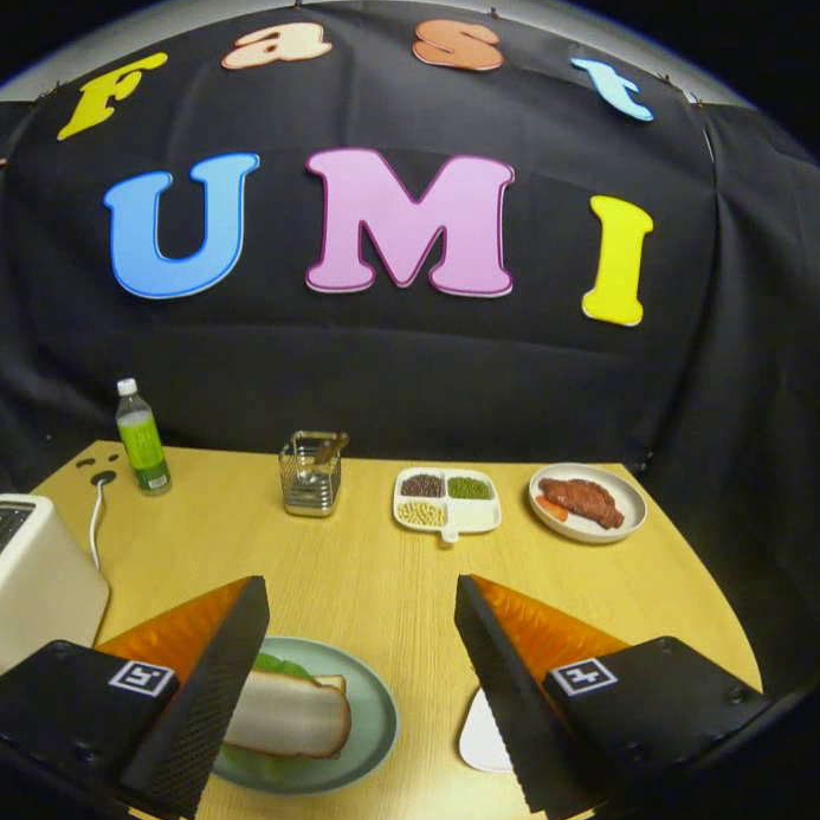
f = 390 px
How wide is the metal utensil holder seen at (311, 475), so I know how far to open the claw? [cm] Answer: 8.5 cm
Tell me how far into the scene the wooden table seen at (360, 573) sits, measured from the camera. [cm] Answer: 44.5 cm
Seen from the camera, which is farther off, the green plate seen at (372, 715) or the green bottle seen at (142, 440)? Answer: the green bottle
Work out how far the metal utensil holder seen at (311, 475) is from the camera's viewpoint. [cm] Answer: 52.7 cm
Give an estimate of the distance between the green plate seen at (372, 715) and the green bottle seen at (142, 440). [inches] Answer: 20.8 in
